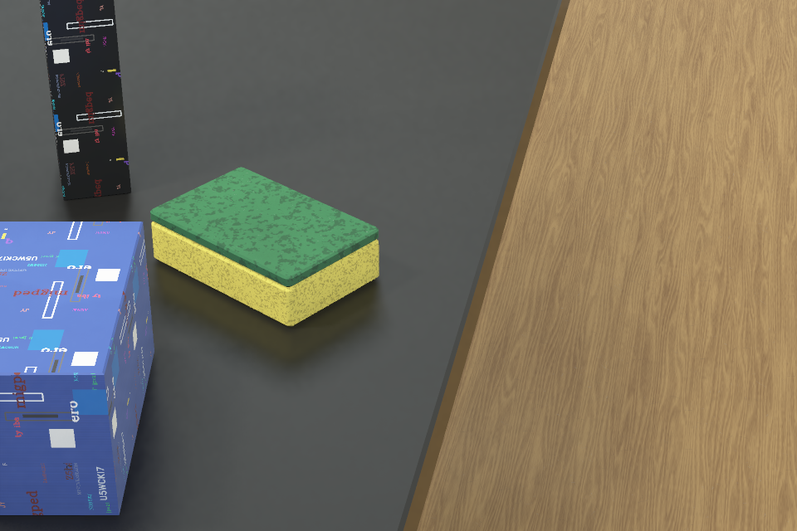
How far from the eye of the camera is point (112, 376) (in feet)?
2.356

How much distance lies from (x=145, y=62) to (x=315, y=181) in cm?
20.0

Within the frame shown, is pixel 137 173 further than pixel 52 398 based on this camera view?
Yes

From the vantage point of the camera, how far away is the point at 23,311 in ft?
2.418

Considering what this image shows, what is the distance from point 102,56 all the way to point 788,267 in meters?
1.379

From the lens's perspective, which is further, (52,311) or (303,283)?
(303,283)

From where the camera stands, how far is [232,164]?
3.307ft

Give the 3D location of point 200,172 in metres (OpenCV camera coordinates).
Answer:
(-0.113, -0.053, 0.999)

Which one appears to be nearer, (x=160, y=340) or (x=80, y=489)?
(x=80, y=489)

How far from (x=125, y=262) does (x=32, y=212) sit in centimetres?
20.7

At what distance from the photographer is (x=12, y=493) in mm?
729

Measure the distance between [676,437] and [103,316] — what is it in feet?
3.951

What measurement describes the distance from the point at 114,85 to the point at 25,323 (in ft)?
0.807

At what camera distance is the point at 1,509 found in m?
0.733

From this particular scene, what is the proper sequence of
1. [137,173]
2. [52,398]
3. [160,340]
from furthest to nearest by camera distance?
[137,173] > [160,340] > [52,398]

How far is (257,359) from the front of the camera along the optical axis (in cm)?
83.6

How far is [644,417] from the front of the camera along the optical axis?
1882 millimetres

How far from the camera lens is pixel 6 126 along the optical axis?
105.1 cm

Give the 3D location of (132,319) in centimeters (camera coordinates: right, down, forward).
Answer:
(-11.7, 2.4, 77.2)

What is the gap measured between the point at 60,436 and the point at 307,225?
0.216m

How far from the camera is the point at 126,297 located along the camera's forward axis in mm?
755

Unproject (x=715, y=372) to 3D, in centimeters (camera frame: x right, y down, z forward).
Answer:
(35.5, 11.9, 195.7)

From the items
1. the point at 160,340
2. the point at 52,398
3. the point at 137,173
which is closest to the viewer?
the point at 52,398
